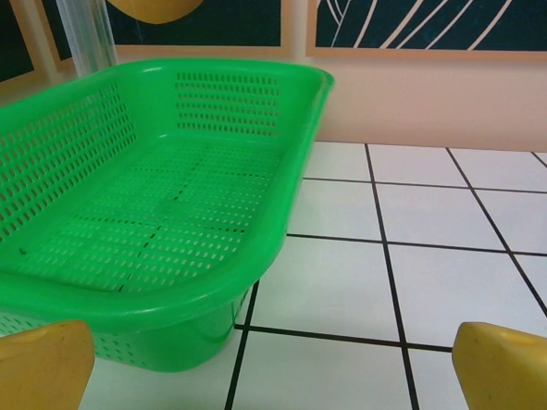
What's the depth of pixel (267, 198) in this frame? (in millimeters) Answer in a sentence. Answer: From where the picture was taken, pixel (267, 198) is about 191 mm away.
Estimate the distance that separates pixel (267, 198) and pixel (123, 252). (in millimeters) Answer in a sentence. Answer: The estimated distance from pixel (123, 252) to pixel (267, 198) is 163 mm.
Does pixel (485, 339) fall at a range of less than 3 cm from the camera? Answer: no
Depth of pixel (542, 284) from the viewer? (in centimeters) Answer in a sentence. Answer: In this image, the depth of pixel (542, 284) is roughly 26.8 cm.
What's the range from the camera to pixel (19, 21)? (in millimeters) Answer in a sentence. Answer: Pixel (19, 21) appears at a camera distance of 359 mm.
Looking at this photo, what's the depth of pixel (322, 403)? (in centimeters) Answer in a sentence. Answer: The range from the camera to pixel (322, 403) is 19.7 cm.
